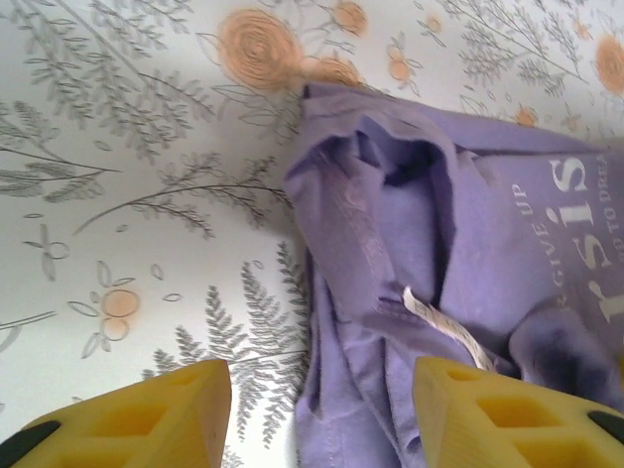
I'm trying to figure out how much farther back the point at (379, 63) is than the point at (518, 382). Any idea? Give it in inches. 5.4
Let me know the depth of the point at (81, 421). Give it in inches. 2.6
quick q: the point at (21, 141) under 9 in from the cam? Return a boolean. true
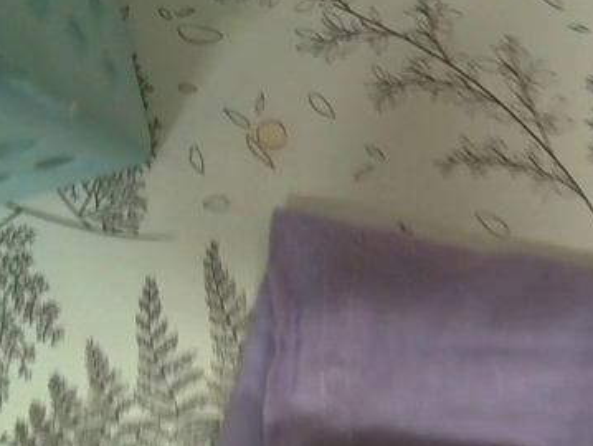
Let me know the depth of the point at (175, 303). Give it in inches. 6.4
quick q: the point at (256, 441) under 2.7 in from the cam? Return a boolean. false
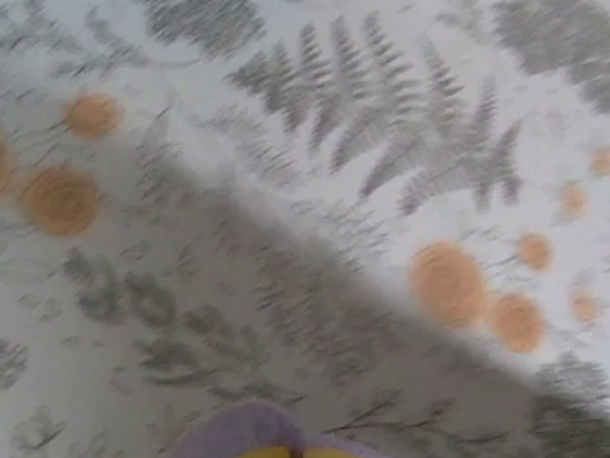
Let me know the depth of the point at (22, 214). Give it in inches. 10.5
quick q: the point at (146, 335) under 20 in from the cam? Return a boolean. true
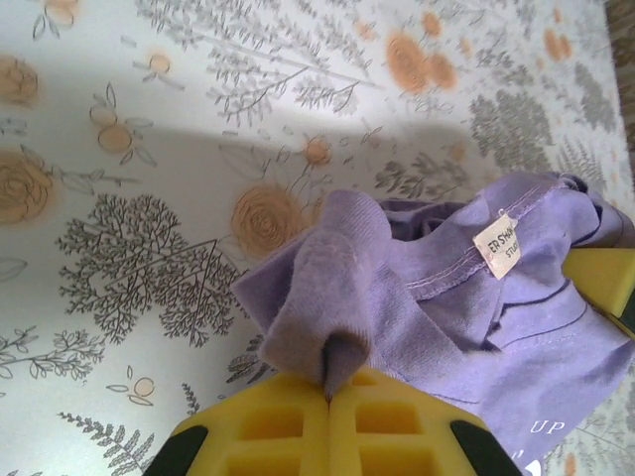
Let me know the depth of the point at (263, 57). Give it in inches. 8.2
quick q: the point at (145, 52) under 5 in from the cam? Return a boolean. false
